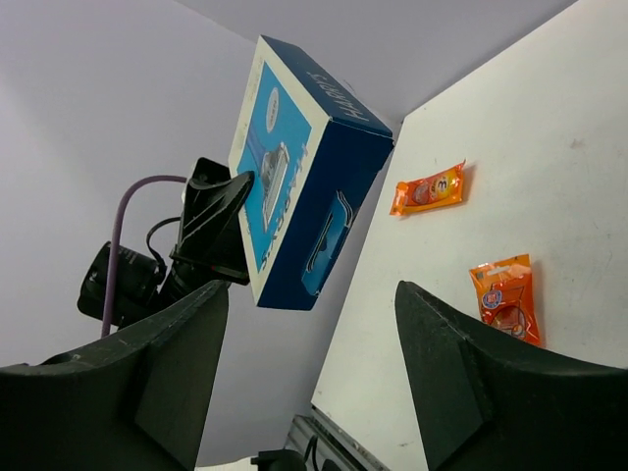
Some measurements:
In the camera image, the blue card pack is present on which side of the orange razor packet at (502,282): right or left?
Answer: Left.
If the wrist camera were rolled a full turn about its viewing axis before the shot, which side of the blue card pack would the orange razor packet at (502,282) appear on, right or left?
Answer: Right.
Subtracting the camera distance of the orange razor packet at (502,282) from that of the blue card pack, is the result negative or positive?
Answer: Negative.
